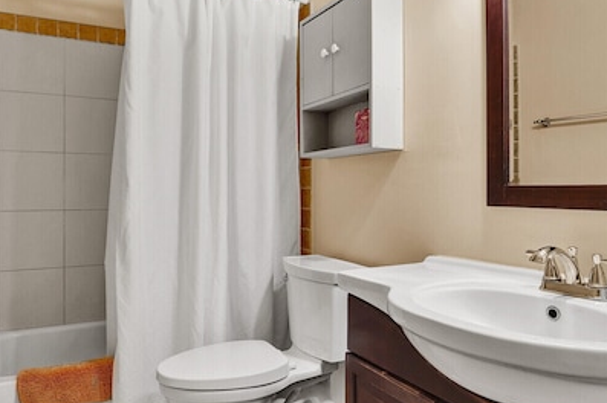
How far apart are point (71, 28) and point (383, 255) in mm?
2082

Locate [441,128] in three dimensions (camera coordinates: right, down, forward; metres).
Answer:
(0.44, -0.23, 1.57)

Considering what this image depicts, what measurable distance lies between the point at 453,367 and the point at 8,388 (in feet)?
5.87

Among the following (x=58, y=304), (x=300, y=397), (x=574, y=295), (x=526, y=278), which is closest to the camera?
(x=574, y=295)

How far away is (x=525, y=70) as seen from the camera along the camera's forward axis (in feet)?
4.31

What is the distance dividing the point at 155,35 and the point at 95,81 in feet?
2.75

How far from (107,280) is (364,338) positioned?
4.38ft

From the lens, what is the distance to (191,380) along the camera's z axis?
1.60 m

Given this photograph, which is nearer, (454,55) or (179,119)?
(454,55)

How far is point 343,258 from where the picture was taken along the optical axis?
208cm

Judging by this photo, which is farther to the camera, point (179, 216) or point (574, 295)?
point (179, 216)

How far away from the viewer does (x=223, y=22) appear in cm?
215

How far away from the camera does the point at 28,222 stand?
2527 mm

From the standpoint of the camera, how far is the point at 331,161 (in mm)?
2175

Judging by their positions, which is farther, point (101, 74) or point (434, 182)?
point (101, 74)

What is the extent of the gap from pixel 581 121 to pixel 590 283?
0.41 meters

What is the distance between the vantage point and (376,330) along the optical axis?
1199mm

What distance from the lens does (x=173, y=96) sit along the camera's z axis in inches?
81.7

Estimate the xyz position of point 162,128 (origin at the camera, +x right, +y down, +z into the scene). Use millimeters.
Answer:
(-587, -302, 2058)

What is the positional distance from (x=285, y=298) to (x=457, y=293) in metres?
1.27

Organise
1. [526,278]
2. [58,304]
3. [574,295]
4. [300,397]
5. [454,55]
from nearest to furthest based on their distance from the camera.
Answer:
1. [574,295]
2. [526,278]
3. [454,55]
4. [300,397]
5. [58,304]

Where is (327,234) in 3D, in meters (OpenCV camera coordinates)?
(0.11, 0.15, 2.19)

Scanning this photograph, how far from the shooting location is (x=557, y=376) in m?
0.70
